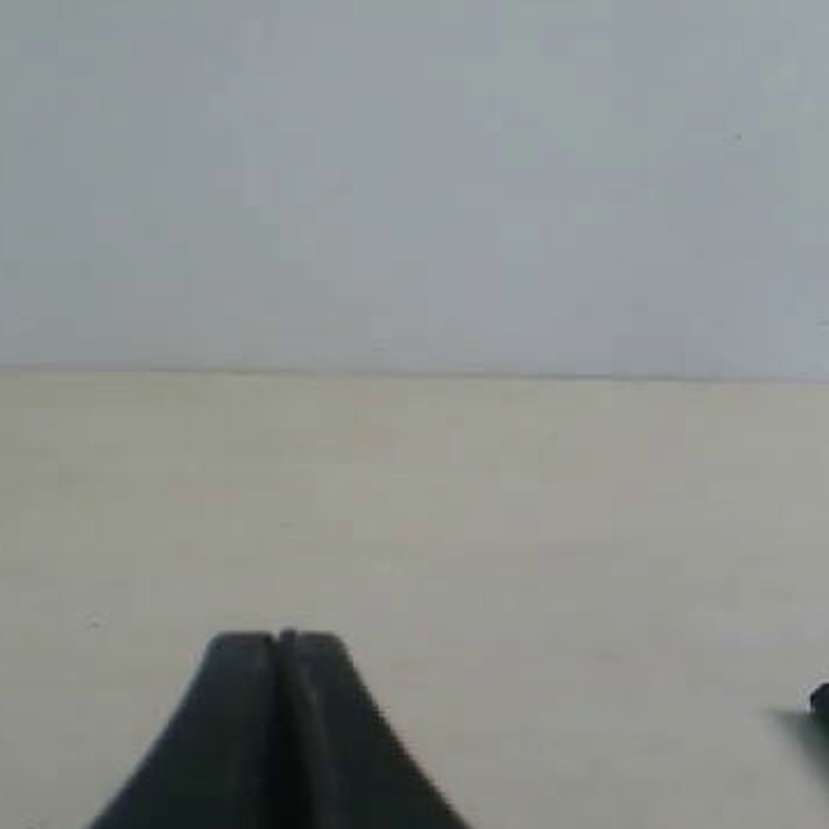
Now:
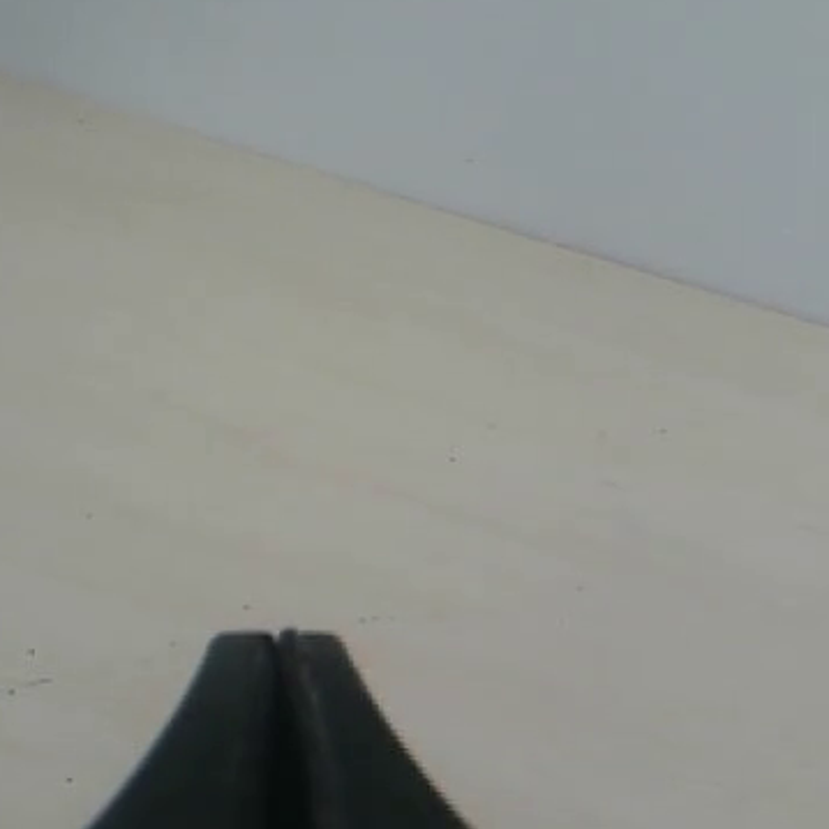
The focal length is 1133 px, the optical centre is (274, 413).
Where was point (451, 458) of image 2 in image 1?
[90, 622]
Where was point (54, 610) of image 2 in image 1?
out of view
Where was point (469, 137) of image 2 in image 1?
[44, 297]
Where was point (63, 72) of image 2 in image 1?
out of view
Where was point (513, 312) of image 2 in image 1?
[128, 451]
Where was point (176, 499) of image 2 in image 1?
out of view
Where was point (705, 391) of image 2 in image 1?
[313, 471]
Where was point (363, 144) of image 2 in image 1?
out of view
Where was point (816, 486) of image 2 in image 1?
[421, 529]
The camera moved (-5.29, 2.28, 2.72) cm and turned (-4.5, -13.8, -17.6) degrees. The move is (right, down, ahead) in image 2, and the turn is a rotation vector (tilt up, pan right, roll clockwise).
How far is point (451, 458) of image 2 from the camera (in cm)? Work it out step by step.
Same point in image 1: (90, 622)
Lens distortion: small
With the camera's turn undone = (90, 622) rotated by (4.5, 13.8, 17.6) degrees = (321, 507)
Shift in x = 321 − 451 = -130 px
Pixels from centre = 321 − 274 = 47 px
Depth = (focal length × move right − pixels from centre × move ahead) / shift = (1133 × (-5.29) − 47 × 2.72) / (-130) = (-5993.57 − 127.84) / (-130) = -6121.41 / (-130) = 47.1 cm
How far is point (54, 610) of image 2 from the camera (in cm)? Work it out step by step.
Same point in image 1: out of view, so can't triangulate
Depth ≈ 35.8 cm
